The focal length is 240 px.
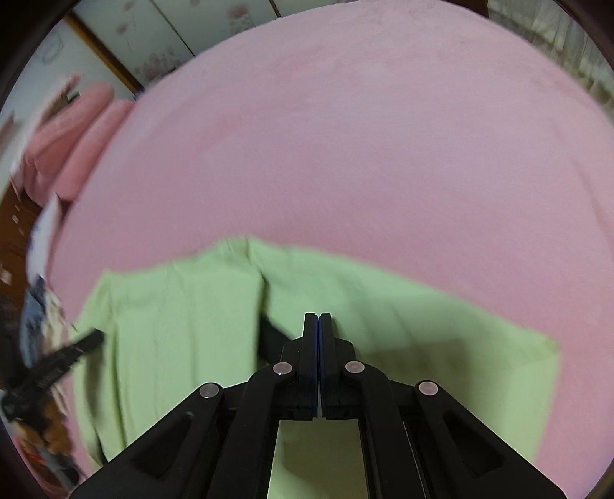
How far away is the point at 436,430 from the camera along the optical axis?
4.8cm

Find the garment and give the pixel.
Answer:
(184, 326)

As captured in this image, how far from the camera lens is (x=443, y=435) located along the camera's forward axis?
0.045 metres

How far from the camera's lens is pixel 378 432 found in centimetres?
5.0

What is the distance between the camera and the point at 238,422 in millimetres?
55
